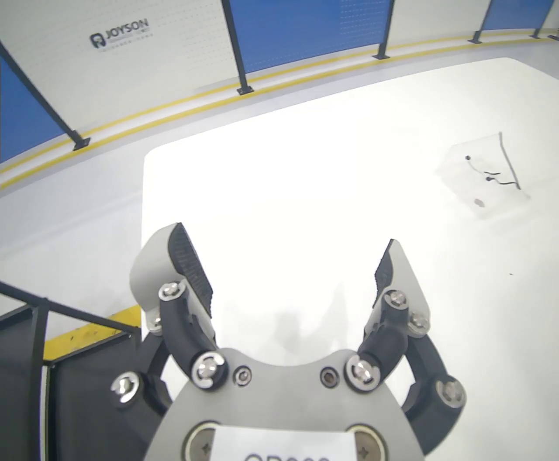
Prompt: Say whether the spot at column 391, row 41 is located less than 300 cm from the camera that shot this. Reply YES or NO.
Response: YES

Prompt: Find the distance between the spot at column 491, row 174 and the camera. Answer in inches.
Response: 10.7

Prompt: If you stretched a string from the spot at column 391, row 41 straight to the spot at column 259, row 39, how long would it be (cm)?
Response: 133.6

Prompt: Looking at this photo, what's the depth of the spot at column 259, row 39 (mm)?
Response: 1576

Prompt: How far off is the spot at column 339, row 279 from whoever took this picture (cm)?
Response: 20.6

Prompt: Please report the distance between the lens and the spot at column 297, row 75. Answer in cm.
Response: 187.6

